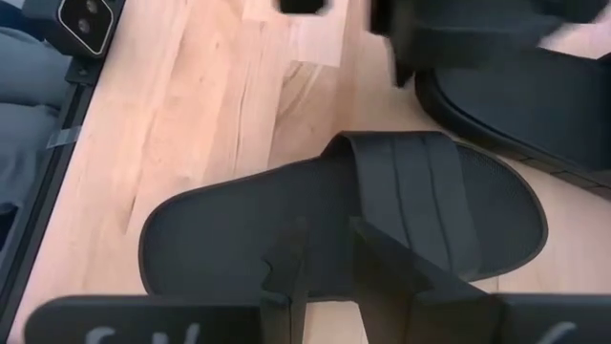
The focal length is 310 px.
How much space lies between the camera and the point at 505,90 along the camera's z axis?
23.6cm

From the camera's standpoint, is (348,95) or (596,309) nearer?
(596,309)

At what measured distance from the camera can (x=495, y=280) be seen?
229 mm

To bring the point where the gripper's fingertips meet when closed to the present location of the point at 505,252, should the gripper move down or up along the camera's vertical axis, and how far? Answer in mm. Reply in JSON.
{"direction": "down", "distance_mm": 33}

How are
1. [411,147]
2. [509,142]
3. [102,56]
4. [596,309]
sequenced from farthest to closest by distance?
[102,56], [509,142], [411,147], [596,309]

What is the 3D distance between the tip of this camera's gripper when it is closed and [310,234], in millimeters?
85

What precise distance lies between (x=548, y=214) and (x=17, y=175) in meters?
0.415

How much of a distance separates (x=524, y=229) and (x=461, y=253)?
0.061m

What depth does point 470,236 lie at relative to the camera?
0.606 feet

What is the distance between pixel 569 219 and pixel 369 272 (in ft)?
0.811

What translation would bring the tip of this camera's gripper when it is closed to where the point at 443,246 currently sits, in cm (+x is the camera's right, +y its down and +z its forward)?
(7.1, 2.3, 6.9)

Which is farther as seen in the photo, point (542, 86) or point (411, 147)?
point (542, 86)

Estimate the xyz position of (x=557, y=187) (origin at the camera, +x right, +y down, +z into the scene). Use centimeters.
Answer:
(20.7, 1.2, 24.9)

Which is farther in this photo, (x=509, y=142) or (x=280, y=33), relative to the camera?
(x=280, y=33)

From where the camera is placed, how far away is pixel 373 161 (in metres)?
0.176

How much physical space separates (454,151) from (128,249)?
23.5 cm

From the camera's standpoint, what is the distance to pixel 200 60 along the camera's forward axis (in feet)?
0.865

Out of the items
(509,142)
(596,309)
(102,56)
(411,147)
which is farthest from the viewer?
(102,56)

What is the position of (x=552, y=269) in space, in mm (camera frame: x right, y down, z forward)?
(189, 73, 232)

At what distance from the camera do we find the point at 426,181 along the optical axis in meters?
0.184

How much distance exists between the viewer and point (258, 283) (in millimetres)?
62

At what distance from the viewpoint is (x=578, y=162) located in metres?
0.223

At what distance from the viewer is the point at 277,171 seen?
213 mm

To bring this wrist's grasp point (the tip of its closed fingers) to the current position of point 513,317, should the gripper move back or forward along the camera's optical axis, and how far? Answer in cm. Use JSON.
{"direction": "back", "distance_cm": 7.1}

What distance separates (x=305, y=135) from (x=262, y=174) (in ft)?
0.185

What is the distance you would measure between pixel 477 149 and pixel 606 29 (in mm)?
194

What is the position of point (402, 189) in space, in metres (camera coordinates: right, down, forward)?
(0.057, 0.009, 0.178)
